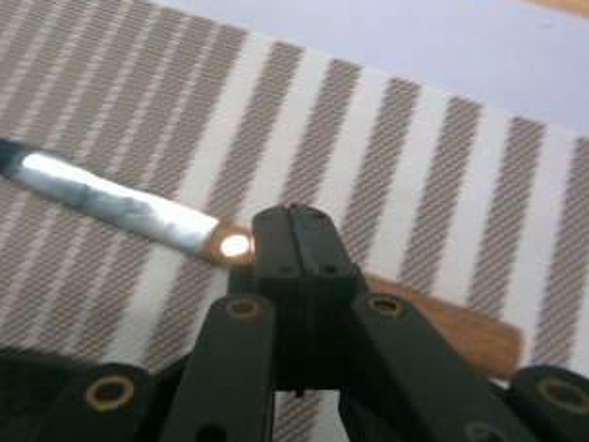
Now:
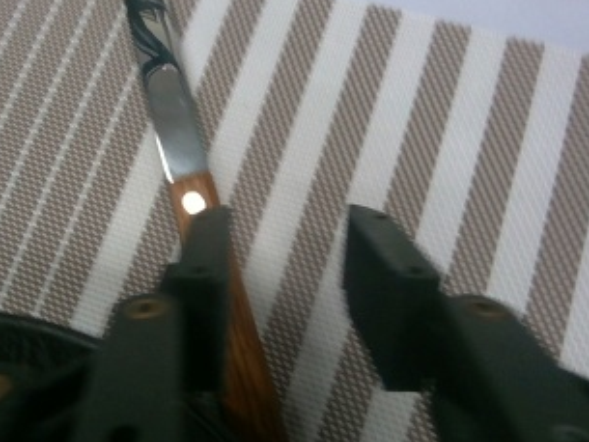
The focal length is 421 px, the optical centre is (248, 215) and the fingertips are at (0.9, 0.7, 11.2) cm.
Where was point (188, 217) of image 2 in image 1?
[228, 258]
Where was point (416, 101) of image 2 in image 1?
[432, 168]
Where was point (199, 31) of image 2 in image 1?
[236, 91]
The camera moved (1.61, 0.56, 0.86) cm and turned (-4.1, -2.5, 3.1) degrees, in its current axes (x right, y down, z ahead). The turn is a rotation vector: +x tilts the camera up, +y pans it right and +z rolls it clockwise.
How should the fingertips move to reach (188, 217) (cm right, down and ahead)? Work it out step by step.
In image 1: (228, 258)
Lens distortion: small
Without the rotation = (228, 258) rotated by (4.1, 2.5, -3.1) degrees = (248, 228)
Parallax in x = 248 − 188 = 60 px
Pixels from centre = 248 − 248 = 0 px
Depth = (focal length × move right − pixels from centre × move ahead) / parallax = (421 × 1.61 − 0 × 0.86) / 60 = (677.81 − 0) / 60 = 677.81 / 60 = 11.3 cm
Right of the camera = (x − centre x) × depth / focal length = (188 − 248) × 11.3 / 421 = -1.6 cm
Down from the camera = (y − centre y) × depth / focal length = (217 − 215) × 11.3 / 421 = 0.1 cm
Offset = (right, down, depth) − fingertips = (-1.6, 0.1, 11.3) − (0.9, 0.7, 11.2) = (-2.5, -0.6, 0.1) cm
Between the fingers? maybe
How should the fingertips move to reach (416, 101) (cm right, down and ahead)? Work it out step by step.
In image 1: (432, 168)
Lens distortion: small
Without the rotation = (432, 168) rotated by (4.1, 2.5, -3.1) degrees = (453, 125)
Parallax in x = 453 − 416 = 37 px
Pixels from centre = 453 − 248 = 205 px
Depth = (focal length × move right − pixels from centre × move ahead) / parallax = (421 × 1.61 − 205 × 0.86) / 37 = (677.81 − 176.3) / 37 = 501.51 / 37 = 13.6 cm
Right of the camera = (x − centre x) × depth / focal length = (416 − 248) × 13.6 / 421 = 5.4 cm
Down from the camera = (y − centre y) × depth / focal length = (101 − 215) × 13.6 / 421 = -3.7 cm
Offset = (right, down, depth) − fingertips = (5.4, -3.7, 13.6) − (0.9, 0.7, 11.2) = (4.5, -4.4, 2.4) cm
Between the fingers? no
